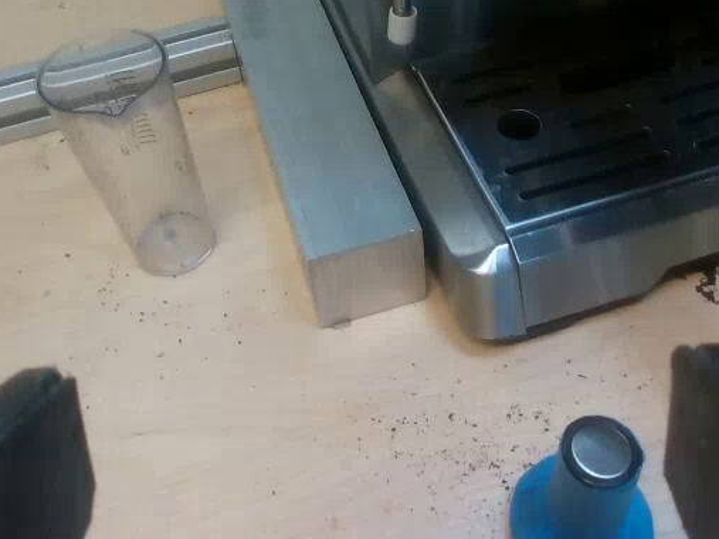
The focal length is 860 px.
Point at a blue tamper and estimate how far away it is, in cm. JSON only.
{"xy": [586, 490], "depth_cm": 26.7}
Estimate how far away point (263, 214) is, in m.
0.44
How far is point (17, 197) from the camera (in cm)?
46.9
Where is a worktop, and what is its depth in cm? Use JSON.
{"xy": [236, 426], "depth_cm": 36.7}
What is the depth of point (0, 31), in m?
0.57
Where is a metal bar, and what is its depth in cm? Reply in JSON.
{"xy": [307, 128], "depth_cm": 40.5}
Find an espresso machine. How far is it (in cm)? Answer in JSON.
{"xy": [619, 142], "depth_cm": 37.3}
